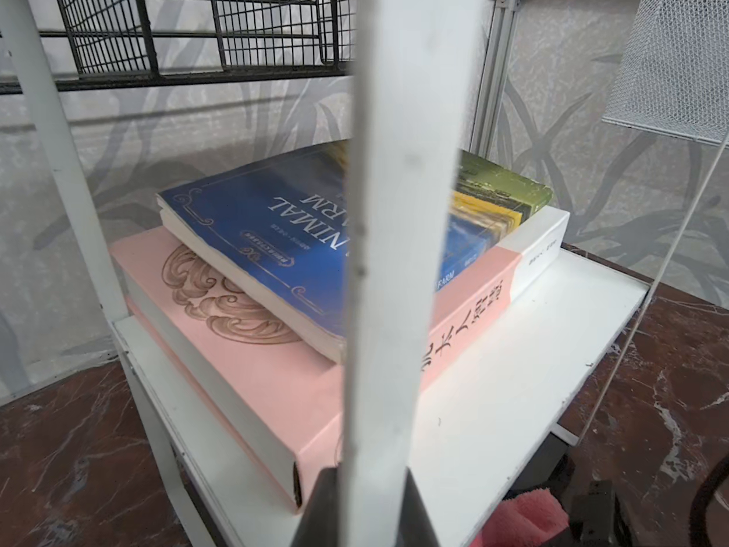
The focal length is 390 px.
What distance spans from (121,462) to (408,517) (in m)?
0.367

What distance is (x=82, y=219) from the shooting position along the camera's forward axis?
199 mm

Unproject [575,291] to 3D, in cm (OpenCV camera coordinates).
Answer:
(14.7, 1.1, 27.2)

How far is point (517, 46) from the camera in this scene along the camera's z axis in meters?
0.743

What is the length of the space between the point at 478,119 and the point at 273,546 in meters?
0.827

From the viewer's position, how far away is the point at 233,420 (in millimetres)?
166

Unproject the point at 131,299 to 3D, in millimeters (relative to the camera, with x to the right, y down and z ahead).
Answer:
(-131, 14, 221)

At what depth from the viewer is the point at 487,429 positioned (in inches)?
7.17

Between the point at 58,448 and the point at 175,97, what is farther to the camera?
the point at 175,97

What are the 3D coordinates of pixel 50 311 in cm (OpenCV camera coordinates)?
(-32.8, 3.7, 40.8)

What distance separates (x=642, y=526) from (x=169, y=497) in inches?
15.18

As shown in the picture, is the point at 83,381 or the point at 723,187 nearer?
the point at 83,381

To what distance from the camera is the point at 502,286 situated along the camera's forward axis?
0.766ft

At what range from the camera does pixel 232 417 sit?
0.165 m

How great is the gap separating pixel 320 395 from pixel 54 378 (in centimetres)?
42.0

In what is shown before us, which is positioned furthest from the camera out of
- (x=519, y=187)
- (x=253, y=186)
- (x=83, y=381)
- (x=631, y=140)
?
(x=631, y=140)

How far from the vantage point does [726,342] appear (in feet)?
1.687

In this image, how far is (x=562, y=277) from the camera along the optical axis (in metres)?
0.285

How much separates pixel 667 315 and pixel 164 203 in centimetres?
64.4

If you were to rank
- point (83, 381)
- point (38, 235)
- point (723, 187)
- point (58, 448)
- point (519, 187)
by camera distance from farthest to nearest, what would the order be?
point (723, 187), point (83, 381), point (38, 235), point (58, 448), point (519, 187)

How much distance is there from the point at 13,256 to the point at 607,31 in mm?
861

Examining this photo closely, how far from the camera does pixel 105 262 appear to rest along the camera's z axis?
214 millimetres

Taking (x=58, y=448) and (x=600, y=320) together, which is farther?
(x=58, y=448)
